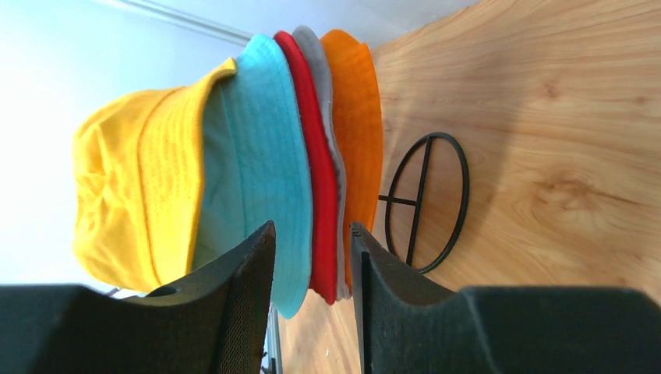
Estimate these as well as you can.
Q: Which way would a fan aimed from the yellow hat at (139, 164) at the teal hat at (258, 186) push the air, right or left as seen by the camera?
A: Right
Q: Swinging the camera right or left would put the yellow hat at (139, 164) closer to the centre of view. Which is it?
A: Left
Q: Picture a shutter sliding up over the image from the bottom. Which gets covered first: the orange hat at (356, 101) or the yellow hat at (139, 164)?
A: The yellow hat
